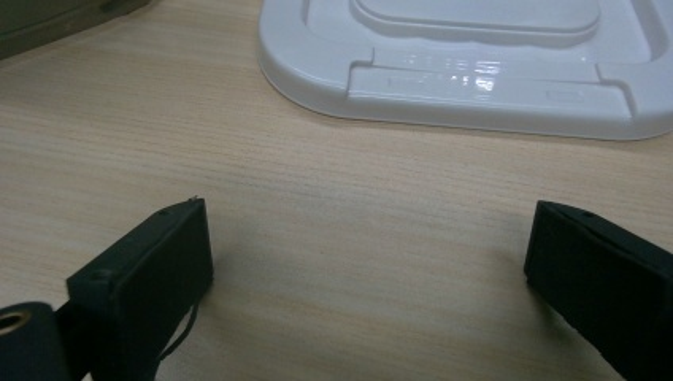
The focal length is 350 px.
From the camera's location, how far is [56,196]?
109 mm

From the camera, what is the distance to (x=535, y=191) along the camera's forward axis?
110 millimetres

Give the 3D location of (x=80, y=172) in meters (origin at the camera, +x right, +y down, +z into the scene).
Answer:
(-0.084, -0.006, 0.113)

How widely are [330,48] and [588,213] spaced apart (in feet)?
0.304

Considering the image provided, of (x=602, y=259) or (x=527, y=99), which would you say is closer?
(x=602, y=259)

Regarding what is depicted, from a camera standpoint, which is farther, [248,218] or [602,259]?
[248,218]

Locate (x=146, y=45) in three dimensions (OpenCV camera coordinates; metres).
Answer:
(-0.078, -0.060, 0.142)

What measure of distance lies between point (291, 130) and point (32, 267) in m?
0.086

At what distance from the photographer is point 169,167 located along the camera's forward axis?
0.114 meters

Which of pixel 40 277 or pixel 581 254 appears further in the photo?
pixel 40 277

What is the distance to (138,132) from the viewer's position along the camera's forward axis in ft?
0.396

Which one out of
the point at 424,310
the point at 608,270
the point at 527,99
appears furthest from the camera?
the point at 527,99

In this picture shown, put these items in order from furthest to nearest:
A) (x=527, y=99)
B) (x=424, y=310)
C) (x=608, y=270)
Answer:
(x=527, y=99), (x=424, y=310), (x=608, y=270)

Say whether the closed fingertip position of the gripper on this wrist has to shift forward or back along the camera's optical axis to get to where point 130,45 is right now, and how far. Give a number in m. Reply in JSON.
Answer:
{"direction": "forward", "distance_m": 0.030}

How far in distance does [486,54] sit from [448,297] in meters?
0.090

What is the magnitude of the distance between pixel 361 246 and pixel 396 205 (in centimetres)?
1.7

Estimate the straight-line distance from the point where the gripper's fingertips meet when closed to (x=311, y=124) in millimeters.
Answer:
36

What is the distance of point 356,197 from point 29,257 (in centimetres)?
9.7

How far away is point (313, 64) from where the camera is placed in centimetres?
11.9

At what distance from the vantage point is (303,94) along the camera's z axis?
120 mm

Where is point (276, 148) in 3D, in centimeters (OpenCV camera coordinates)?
(-2.0, -1.4, 11.7)

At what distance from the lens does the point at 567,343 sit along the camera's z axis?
8.8 centimetres

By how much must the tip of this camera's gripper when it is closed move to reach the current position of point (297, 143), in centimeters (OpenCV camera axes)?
(-2.2, -2.2, 0.6)

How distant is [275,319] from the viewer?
9.1 cm

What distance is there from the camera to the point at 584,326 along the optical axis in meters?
0.069

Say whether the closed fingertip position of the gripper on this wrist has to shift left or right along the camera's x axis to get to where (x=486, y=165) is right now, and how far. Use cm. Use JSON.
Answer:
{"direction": "right", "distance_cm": 4.1}

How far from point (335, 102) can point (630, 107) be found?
0.098m
